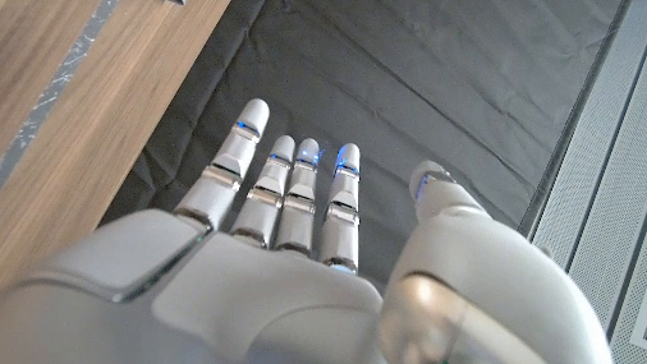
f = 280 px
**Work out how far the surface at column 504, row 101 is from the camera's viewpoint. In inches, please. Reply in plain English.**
Around 27.0 inches.

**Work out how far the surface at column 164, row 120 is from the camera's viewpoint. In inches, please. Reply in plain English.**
Around 19.4 inches.

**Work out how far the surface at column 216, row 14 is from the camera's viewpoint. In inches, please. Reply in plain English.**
Around 19.3 inches.

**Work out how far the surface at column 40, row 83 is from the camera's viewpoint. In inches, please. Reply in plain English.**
Around 8.3 inches.

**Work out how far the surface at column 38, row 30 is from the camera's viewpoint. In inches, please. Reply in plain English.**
Around 7.4 inches.

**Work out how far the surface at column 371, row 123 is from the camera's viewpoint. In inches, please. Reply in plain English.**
Around 23.3 inches.

